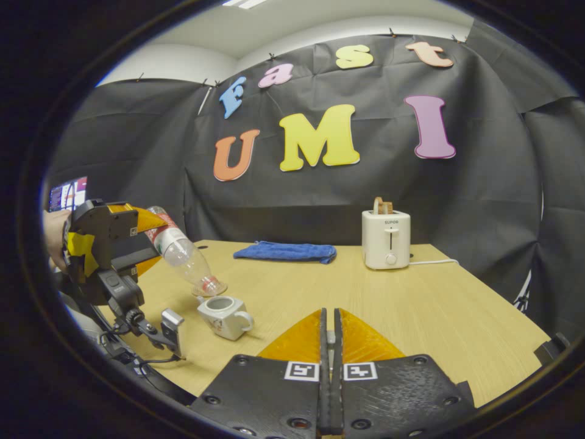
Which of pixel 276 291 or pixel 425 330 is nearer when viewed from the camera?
pixel 425 330

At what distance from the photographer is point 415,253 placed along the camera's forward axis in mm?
550

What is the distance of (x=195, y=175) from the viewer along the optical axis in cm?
111.6

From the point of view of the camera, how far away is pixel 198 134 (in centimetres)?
115.3

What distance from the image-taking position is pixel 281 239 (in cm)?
87.6

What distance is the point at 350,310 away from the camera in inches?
11.95

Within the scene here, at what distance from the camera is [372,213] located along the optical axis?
60.0cm

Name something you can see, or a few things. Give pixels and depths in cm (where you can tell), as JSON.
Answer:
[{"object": "white toaster", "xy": [386, 239], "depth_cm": 45.2}, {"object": "white flowered teapot", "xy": [222, 314], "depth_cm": 22.3}, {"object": "bottle", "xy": [184, 258]}, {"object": "folded blue cloth", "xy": [285, 251], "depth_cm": 67.2}, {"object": "table", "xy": [428, 305], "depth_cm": 25.5}]

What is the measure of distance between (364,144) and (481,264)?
2.340 feet

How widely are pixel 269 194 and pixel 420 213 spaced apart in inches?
25.74

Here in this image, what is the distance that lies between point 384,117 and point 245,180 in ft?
2.383

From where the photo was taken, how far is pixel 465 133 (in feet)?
1.372

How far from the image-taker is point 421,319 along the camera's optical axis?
220 millimetres

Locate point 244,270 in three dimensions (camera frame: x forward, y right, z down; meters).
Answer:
(0.568, -0.155, 0.174)

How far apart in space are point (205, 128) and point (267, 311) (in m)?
1.365

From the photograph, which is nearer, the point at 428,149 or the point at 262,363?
the point at 262,363

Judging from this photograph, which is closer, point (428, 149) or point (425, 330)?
point (425, 330)

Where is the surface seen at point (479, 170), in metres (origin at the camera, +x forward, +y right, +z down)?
(0.420, 0.638, -0.212)
